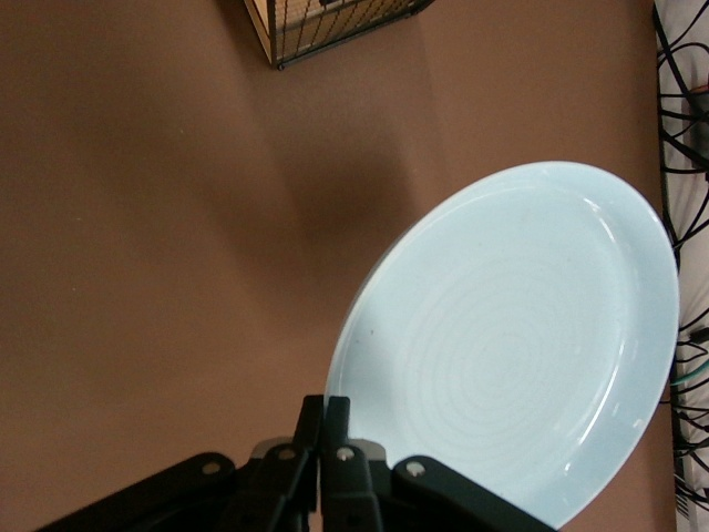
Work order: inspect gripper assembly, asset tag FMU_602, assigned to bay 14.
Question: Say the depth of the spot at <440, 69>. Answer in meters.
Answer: Approx. 0.445 m.

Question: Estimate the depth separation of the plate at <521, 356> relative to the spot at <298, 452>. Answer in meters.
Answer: Approx. 0.076 m.

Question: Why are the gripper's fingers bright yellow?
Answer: The gripper's fingers are actually black, not yellow.

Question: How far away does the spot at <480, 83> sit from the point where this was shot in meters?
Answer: Approx. 0.457 m.

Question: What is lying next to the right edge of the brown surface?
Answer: A tangle of mostly black cables is next to the right edge of the brown surface.

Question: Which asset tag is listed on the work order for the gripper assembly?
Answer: FMU_602

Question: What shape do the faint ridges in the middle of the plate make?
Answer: Rings

